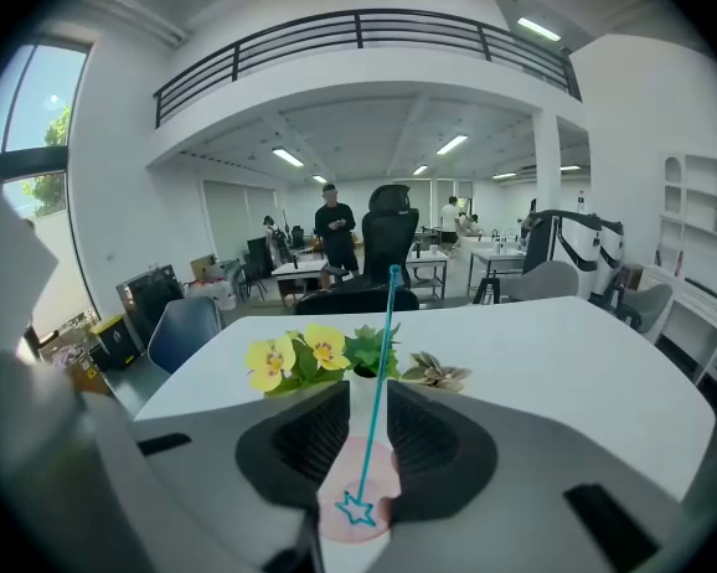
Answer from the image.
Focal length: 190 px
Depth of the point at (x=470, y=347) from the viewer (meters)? Approx. 0.3 metres
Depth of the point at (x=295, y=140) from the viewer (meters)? Approx. 2.7 metres
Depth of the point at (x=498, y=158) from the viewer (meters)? Approx. 3.4 metres
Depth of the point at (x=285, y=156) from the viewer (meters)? Approx. 2.9 metres
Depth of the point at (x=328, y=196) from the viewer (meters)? Approx. 2.3 metres
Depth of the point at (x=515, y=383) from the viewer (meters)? Approx. 0.2 metres
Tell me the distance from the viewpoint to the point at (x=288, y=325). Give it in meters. Approx. 0.5 metres
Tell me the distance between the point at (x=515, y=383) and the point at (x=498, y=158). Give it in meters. Approx. 5.6 metres
